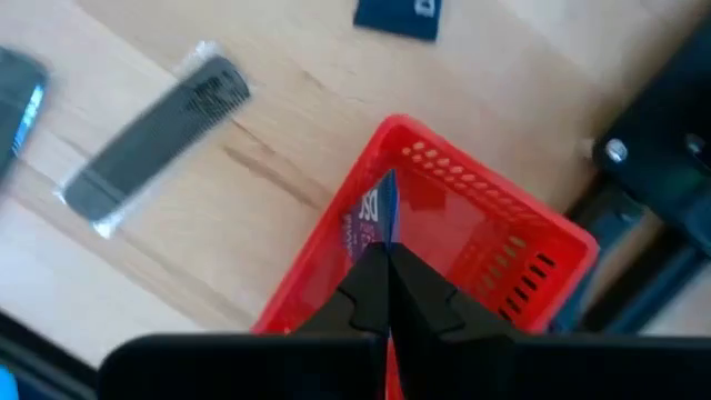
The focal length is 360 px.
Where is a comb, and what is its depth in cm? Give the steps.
Pixel: (211, 93)
Edge pixels: (73, 209), (237, 70)
Apparent span = sqrt((237 - 73)^2 + (209 - 70)^2) = 215 px
Real span ≈ 12.9 cm
Distance from the camera = focal length * real span / apparent span = 360 * 12.9 / 215 = 21.6 cm
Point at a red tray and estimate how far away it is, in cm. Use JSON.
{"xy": [504, 248], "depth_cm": 21.2}
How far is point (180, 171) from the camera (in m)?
0.21
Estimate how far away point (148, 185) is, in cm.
21.2
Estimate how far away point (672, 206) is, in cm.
18.6
